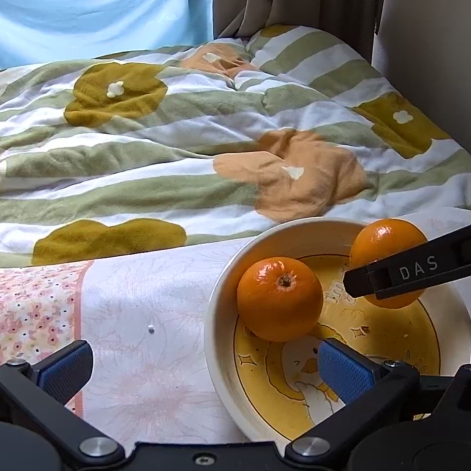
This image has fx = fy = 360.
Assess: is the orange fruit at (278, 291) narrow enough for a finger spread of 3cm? no
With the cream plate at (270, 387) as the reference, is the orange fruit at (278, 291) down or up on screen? up
